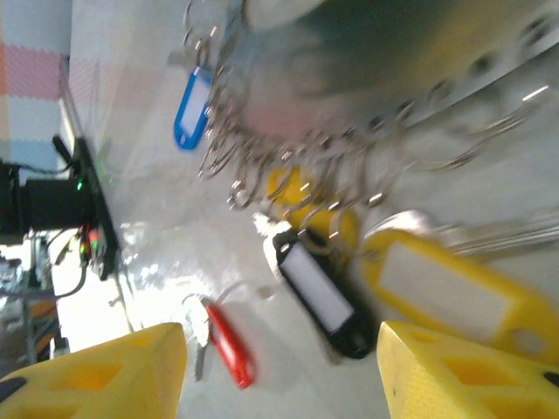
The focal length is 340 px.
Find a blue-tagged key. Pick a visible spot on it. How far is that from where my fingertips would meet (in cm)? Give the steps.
Where the fingertips would meet: at (280, 340), depth ≈ 9.3 cm
Blue-tagged key: at (190, 120), depth ≈ 18.8 cm
Ahead = object depth - fingertip depth = 18.8 - 9.3 = 9.5 cm
Right of the fingertips ≈ -4.8 cm
Down from the fingertips ≈ -8.5 cm
Total distance = sqrt(ahead^2 + right^2 + down^2) = sqrt(9.5^2 + (-4.8)^2 + (-8.5)^2) = 13.6 cm
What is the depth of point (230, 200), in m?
0.166
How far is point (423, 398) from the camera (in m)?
0.065
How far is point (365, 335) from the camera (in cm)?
10.4
